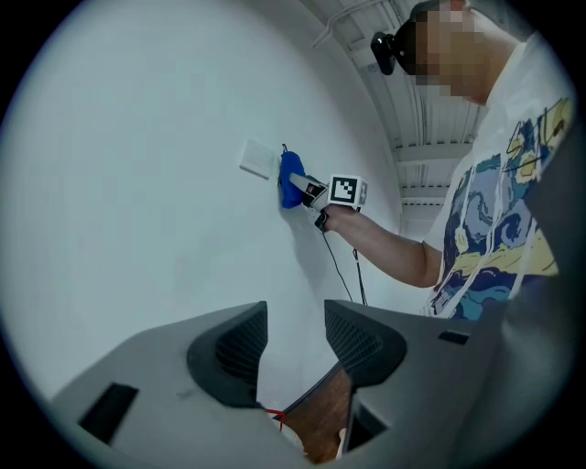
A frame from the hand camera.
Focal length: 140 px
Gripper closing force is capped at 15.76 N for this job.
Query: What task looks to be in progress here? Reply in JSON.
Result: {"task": "holding a blue item against a white wall, possibly wiping it or hanging it up", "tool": "hand-held gripper device"}
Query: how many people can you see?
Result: Just one
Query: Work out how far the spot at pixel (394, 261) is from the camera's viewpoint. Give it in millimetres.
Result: 274 mm
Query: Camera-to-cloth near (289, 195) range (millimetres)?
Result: 369 mm
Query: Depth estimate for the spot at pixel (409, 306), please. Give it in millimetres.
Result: 2090 mm
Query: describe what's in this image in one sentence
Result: A fisheye view past two dark gripper jaws shows a person in a patterned white shirt, face blurred, using a hand-held device to hold something blue against a white wall near a white plate.
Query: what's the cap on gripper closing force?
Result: 15.76 N
